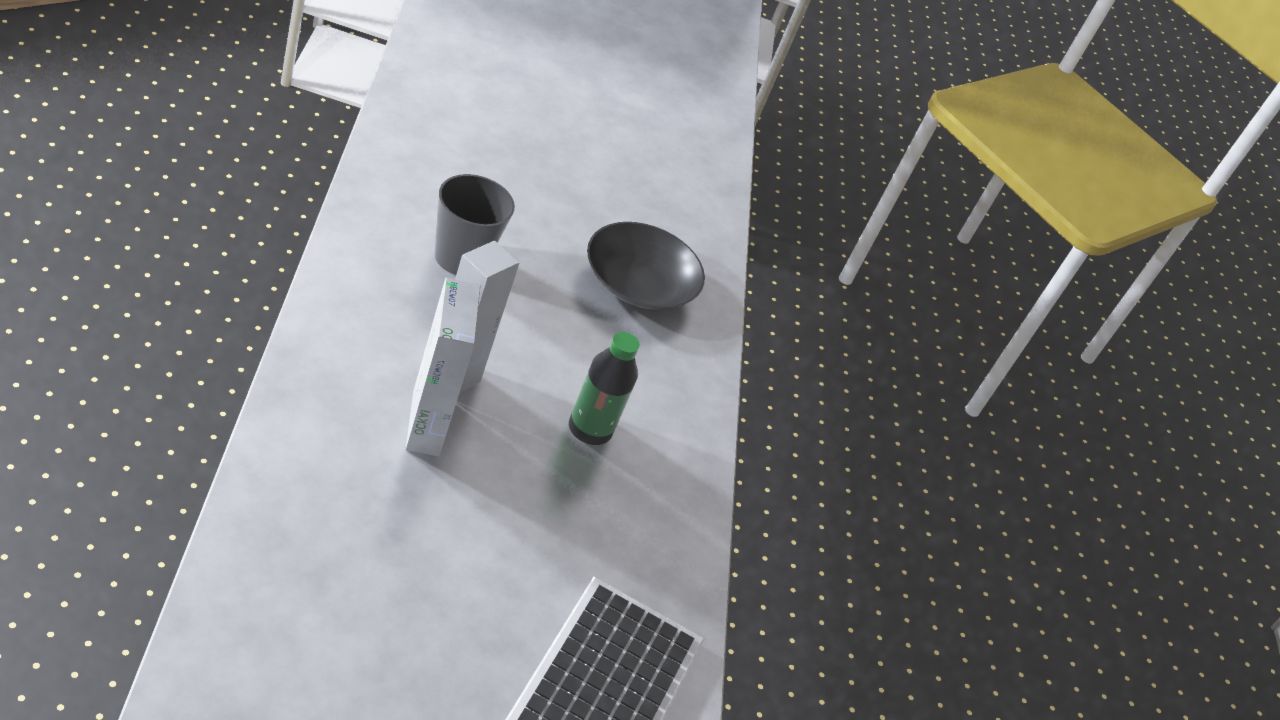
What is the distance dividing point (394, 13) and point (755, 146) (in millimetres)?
845

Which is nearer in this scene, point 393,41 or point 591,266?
point 591,266

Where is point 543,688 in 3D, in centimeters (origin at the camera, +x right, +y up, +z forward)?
(-9.2, -31.2, 141.0)

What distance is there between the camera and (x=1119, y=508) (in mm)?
2784

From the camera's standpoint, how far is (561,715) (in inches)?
54.95

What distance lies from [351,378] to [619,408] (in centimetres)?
29.6

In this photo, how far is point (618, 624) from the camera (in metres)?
1.491

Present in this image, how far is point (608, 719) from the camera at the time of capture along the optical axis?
1.411 m

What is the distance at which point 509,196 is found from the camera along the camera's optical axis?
177.3 cm

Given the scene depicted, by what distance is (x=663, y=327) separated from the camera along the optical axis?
72.39 inches

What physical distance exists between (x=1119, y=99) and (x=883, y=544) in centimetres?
188.7

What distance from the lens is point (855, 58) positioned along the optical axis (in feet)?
11.941

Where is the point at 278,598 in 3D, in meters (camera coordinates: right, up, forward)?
(-0.344, -0.227, 1.412)

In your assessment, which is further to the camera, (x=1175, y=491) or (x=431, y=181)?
(x=1175, y=491)

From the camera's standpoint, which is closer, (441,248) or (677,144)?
(441,248)

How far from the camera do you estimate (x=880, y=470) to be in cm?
266.3

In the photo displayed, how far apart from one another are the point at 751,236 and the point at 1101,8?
798 mm
